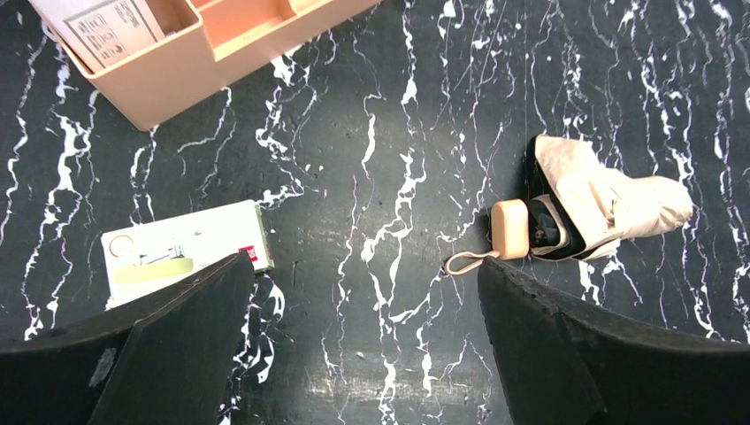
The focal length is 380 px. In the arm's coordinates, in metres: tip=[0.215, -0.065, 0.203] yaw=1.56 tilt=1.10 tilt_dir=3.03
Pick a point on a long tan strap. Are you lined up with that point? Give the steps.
Long tan strap: at (464, 254)
Where the gripper would land if lowered vertically: (323, 281)
Gap right in the image ≈ 0.129 m
Gap up in the image ≈ 0.025 m
Image right, in the arm's axes = (cos(yaw), sin(yaw)) = (cos(1.56), sin(1.56)) = (0.011, 1.000)
Image up, in the arm's axes = (-sin(yaw), cos(yaw)) = (-1.000, 0.011)
Move = gap right · image right + gap up · image up = 0.129 · (0.011, 1.000) + 0.025 · (-1.000, 0.011) = (-0.024, 0.129) m
Goal = tip + move = (0.215, -0.065) + (-0.024, 0.129) = (0.191, 0.064) m
Length of the move = √((-0.024)² + 0.129²) = 0.131 m
Lined up (within 0.02 m)? 0.131 ≥ 0.02, so no
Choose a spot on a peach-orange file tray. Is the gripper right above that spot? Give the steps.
Peach-orange file tray: at (233, 33)
Where the gripper would land if lowered vertically: (323, 281)
Gap right in the image ≈ -0.085 m
Gap up in the image ≈ 0.205 m
Image right, in the arm's axes = (cos(yaw), sin(yaw)) = (cos(1.56), sin(1.56)) = (0.011, 1.000)
Image up, in the arm's axes = (-sin(yaw), cos(yaw)) = (-1.000, 0.011)
Move = gap right · image right + gap up · image up = -0.085 · (0.011, 1.000) + 0.205 · (-1.000, 0.011) = (-0.206, -0.083) m
Goal = tip + move = (0.215, -0.065) + (-0.206, -0.083) = (0.009, -0.148) m
Length of the move = √((-0.206)² + (-0.083)²) = 0.222 m
Lined up (within 0.02 m)? 0.222 ≥ 0.02, so no
